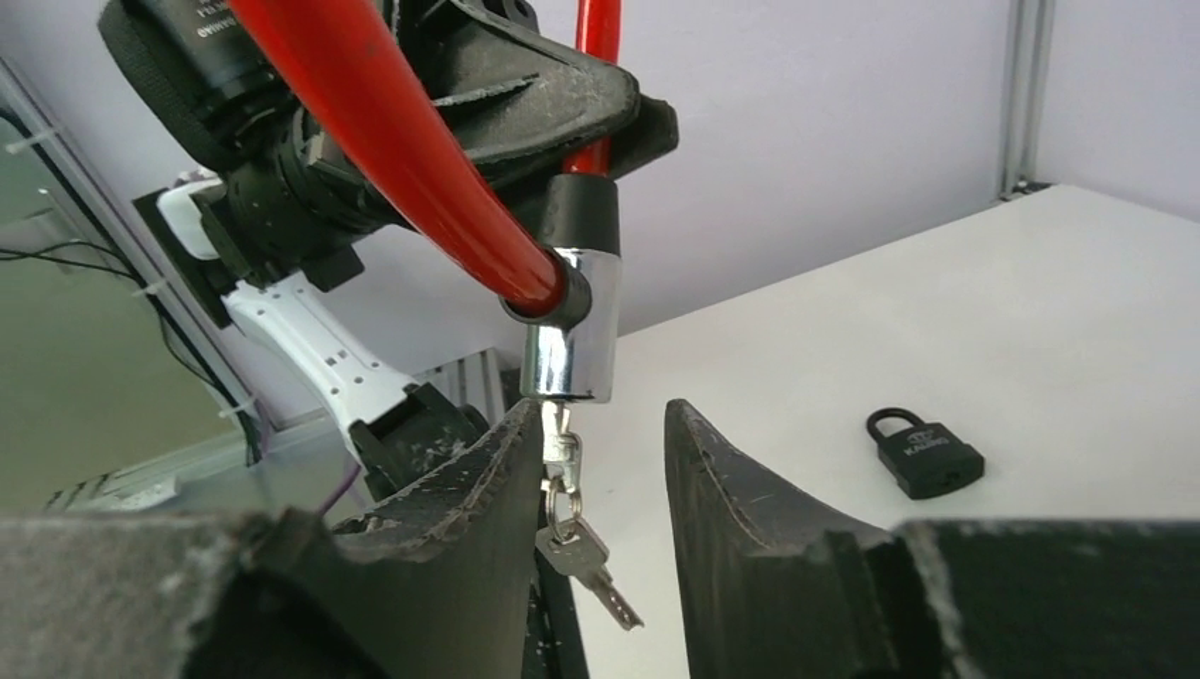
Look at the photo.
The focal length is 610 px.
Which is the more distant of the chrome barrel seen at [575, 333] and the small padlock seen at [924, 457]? The small padlock
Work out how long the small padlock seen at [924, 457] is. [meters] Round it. ~0.09 m
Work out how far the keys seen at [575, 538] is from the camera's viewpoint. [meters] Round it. ~0.15 m
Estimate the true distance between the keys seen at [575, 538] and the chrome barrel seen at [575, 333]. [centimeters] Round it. ~5 cm
